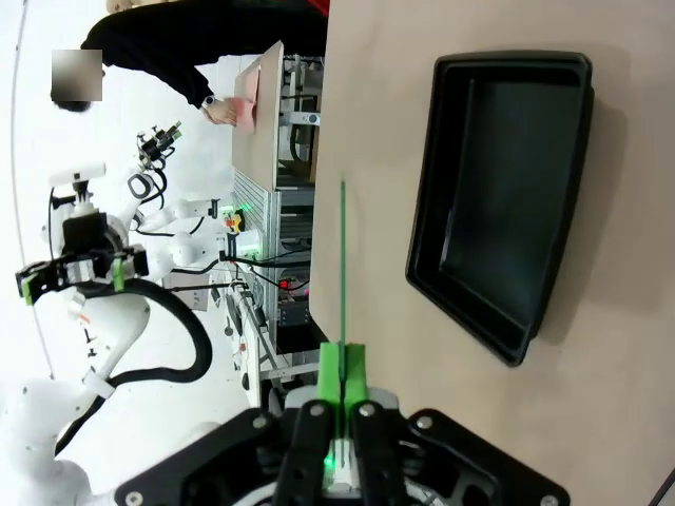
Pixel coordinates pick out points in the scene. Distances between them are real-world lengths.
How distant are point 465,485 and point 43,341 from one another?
12.764 feet

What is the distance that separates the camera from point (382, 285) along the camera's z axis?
42.1 centimetres

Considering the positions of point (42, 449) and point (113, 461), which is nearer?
point (42, 449)

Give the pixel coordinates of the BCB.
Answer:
[343, 254]

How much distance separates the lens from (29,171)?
7.470 ft

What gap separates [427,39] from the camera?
30.5 cm

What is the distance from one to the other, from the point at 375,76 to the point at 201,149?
2.833 meters

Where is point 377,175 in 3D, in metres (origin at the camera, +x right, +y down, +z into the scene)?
(0.044, -0.100, 0.414)

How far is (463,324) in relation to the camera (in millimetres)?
256

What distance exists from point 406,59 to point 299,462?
1.217 ft

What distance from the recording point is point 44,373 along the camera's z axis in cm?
277.8

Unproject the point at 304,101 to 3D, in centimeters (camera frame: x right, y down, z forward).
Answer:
(-15.6, -76.5, 165.9)

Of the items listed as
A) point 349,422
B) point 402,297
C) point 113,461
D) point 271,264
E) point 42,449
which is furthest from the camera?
point 113,461

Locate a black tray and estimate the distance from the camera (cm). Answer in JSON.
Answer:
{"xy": [506, 201], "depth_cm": 24.7}

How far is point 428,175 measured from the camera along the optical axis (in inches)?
11.30

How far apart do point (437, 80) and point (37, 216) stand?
133.20 inches

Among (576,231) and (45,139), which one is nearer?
(576,231)

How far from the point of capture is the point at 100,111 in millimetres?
2433

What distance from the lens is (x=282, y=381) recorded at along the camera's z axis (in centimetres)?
200.0
